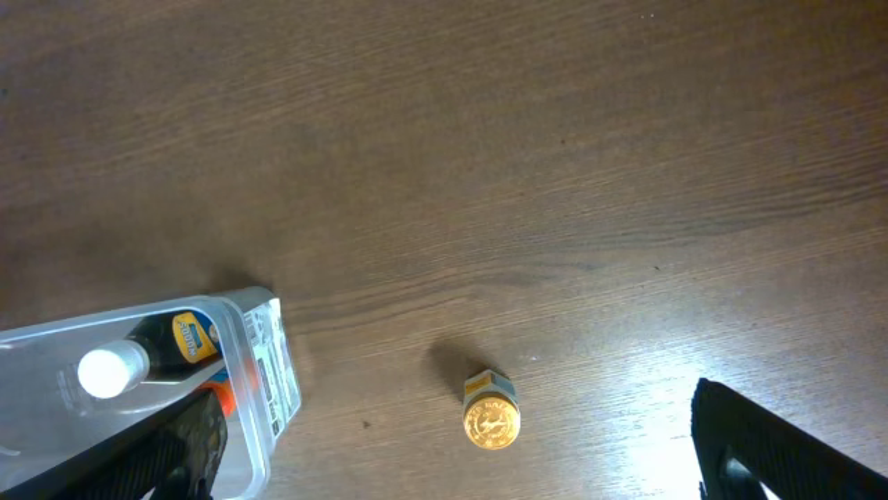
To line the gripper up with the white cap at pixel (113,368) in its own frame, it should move 19cm to the left and 10cm down.
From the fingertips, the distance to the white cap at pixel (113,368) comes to 25cm.
